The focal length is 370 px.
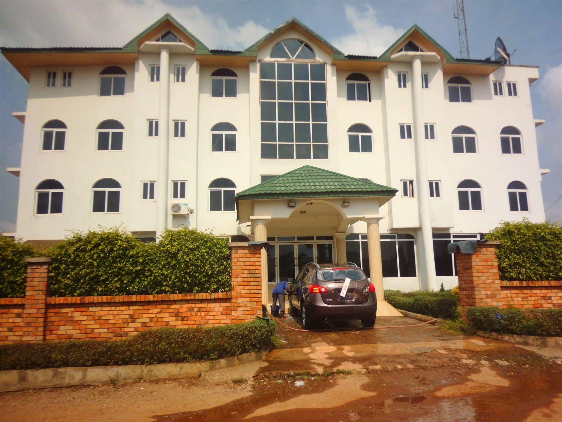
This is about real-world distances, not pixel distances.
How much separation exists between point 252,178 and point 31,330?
12.6 meters

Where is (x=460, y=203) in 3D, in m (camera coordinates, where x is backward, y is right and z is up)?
(-19.14, 9.17, 0.37)

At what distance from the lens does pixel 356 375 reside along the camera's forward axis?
5797 mm

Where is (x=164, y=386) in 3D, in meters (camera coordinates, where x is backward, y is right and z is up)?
(-5.64, -1.75, -2.63)

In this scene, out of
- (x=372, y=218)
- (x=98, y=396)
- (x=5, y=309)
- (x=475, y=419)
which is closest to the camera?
(x=475, y=419)

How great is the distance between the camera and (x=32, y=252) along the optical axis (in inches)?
284

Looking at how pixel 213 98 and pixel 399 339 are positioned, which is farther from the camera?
pixel 213 98

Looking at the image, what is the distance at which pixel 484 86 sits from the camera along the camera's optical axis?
20375 millimetres

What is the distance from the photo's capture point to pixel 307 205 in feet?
45.5

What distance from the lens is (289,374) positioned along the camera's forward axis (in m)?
5.82

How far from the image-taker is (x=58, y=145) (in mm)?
18312

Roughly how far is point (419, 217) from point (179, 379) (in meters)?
15.3

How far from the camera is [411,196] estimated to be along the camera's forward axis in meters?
18.7

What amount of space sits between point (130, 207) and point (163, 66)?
7.09 metres

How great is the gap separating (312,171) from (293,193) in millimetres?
1694

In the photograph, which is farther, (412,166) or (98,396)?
(412,166)

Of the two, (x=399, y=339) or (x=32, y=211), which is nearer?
(x=399, y=339)

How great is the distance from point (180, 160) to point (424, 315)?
12.6 metres

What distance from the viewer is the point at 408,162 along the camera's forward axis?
18922mm

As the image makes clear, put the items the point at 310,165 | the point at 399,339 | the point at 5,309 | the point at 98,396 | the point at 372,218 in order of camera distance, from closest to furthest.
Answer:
1. the point at 98,396
2. the point at 5,309
3. the point at 399,339
4. the point at 372,218
5. the point at 310,165

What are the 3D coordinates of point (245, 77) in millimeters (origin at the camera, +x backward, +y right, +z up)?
(-19453, -1838, 6929)

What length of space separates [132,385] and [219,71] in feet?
55.8

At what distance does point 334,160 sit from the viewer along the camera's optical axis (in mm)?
18594
